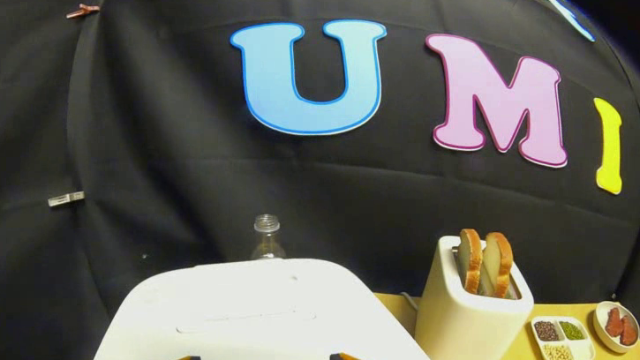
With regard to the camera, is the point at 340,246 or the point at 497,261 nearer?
the point at 497,261

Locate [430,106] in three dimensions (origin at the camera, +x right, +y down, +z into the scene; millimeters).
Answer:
(223, -175, 523)

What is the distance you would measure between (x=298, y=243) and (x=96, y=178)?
1.910 ft

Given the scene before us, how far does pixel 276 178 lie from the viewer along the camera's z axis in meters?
0.592

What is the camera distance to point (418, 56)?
50.5 cm

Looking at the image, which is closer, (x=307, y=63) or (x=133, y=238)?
(x=307, y=63)

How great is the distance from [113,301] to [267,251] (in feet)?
2.028

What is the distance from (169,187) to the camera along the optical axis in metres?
0.608

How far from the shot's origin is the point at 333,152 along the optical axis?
0.569 metres

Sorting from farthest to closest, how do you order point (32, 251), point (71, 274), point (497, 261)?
point (71, 274), point (32, 251), point (497, 261)

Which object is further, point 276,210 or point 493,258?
point 276,210

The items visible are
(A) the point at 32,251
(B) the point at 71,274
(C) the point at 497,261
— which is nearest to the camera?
(C) the point at 497,261

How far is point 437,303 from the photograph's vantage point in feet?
1.042

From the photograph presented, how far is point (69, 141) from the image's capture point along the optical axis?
0.548 metres

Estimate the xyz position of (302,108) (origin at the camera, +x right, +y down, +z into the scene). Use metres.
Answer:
(-0.030, -0.163, 0.554)

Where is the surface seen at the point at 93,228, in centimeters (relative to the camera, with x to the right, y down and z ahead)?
(-62.4, 12.0, 59.0)

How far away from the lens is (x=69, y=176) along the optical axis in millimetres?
549

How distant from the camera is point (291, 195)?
596mm

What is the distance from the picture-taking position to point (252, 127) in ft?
1.892

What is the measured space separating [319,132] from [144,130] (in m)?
0.413

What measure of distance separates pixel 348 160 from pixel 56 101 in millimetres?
785

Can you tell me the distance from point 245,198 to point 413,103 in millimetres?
422

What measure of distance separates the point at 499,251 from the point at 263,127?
489 mm
